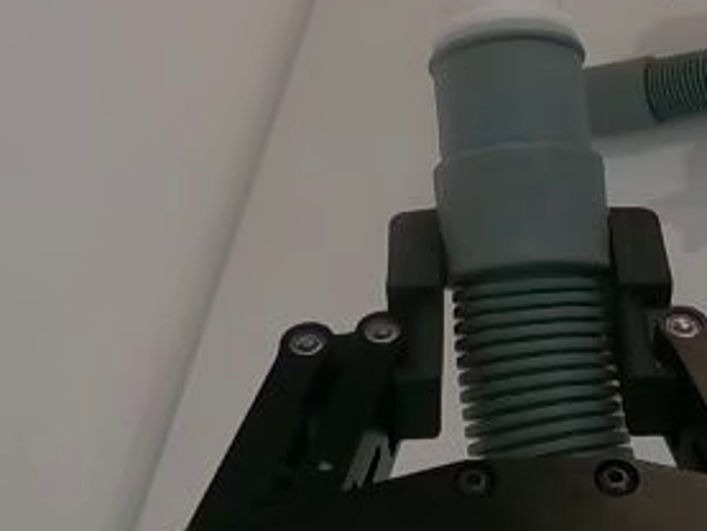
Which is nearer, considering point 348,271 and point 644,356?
point 644,356

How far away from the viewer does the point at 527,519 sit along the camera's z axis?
0.117m

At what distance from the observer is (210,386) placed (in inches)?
18.26

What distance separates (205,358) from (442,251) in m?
0.324

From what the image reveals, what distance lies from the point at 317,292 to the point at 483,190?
0.297m

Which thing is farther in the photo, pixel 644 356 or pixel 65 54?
pixel 65 54

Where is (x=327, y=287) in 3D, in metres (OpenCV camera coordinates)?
(-0.010, 0.009, 0.452)

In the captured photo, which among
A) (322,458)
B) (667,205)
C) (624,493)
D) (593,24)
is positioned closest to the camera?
(624,493)

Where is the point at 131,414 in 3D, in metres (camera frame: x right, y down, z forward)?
(-0.094, 0.062, 0.463)

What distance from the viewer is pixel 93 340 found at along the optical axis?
45.0 cm

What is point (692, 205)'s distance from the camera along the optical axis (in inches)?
14.19

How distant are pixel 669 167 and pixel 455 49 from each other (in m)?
0.237

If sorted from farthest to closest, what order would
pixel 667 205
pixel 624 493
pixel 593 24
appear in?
1. pixel 593 24
2. pixel 667 205
3. pixel 624 493

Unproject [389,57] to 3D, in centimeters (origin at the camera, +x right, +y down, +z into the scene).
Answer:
(1.8, -10.8, 51.9)

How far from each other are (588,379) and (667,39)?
0.964 feet

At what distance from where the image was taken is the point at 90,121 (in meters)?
0.460

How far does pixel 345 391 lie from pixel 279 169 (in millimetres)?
375

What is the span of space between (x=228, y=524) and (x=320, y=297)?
32.8cm

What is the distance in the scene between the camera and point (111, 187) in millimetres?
467

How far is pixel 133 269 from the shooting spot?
0.472 meters

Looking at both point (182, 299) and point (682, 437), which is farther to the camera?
point (182, 299)

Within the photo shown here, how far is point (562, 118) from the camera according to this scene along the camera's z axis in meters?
0.160

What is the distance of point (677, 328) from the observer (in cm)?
14.9
